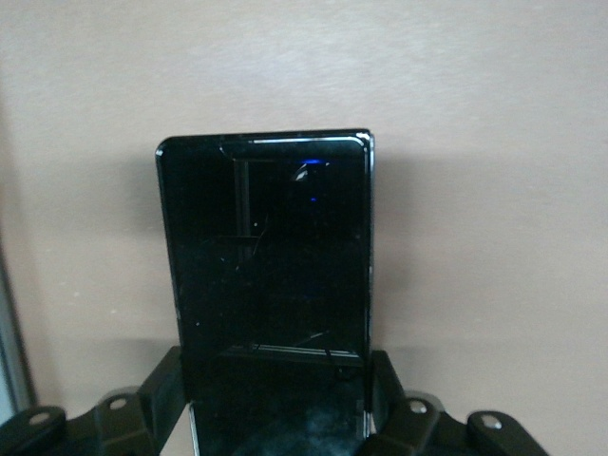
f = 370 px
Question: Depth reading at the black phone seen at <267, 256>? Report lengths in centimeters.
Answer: 12.8 cm

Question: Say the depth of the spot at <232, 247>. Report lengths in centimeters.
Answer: 12.9 cm

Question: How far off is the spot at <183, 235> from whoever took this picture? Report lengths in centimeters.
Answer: 12.9 cm

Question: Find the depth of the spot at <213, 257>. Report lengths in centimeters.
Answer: 13.1 cm

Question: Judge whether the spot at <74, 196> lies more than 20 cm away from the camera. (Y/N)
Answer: N

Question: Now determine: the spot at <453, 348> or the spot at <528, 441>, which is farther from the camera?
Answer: The spot at <453, 348>

